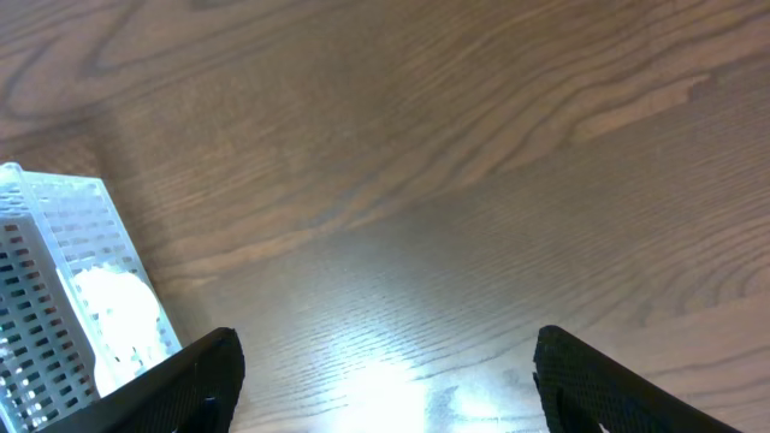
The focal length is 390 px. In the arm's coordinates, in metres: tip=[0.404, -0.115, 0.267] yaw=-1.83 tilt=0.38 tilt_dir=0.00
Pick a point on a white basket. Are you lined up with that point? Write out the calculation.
White basket: pixel (65, 242)
Going straight down, the gripper lands at: (413, 235)
Error right in the picture ≈ -0.290 m
Error up in the picture ≈ -0.003 m
Picture right, in the arm's axes = (cos(yaw), sin(yaw)) = (cos(-1.83), sin(-1.83)) = (-0.256, -0.967)
Picture up, in the arm's axes = (-sin(yaw), cos(yaw)) = (0.967, -0.256)
Move = error right · picture right + error up · picture up = -0.290 · (-0.256, -0.967) + (-0.003) · (0.967, -0.256) = (0.071, 0.281) m
New position = tip + move = (0.404, -0.115) + (0.071, 0.281) = (0.475, 0.166) m
Distance to move = √(0.071² + 0.281²) = 0.290 m
Lined up (within 0.02 m)? 0.290 ≥ 0.02, so no
